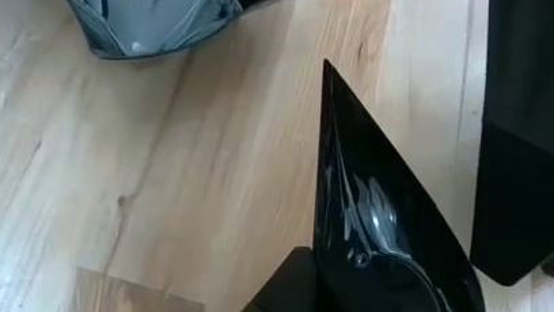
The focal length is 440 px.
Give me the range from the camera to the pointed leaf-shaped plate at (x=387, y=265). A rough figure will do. 10cm
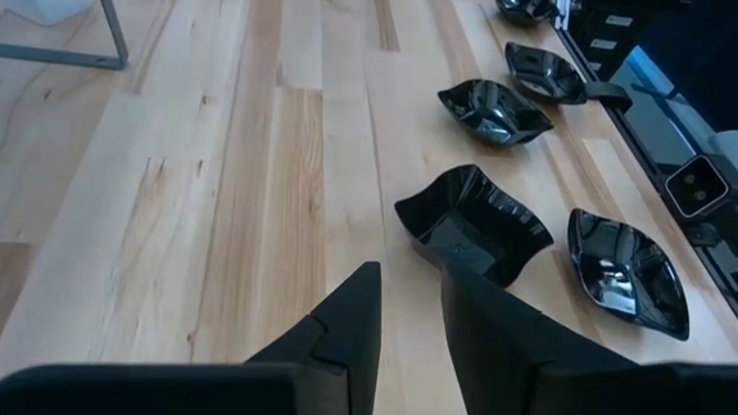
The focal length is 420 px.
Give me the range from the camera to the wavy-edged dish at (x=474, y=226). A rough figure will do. 32cm
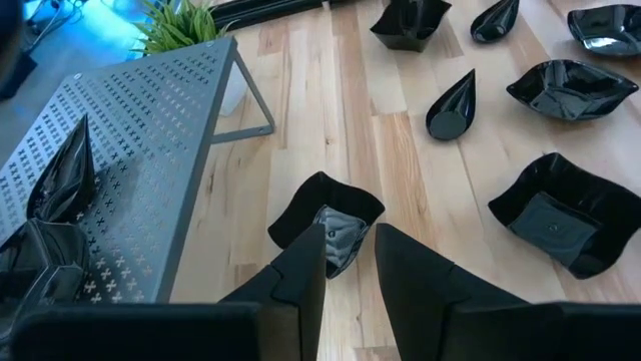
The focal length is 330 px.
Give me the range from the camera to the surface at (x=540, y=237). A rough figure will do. 27cm
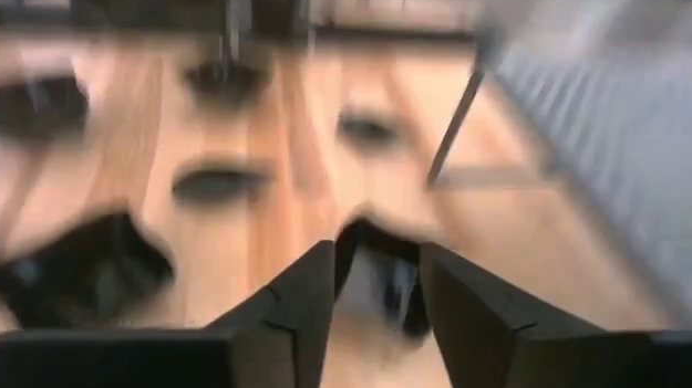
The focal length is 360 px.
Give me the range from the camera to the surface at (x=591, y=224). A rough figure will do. 37cm
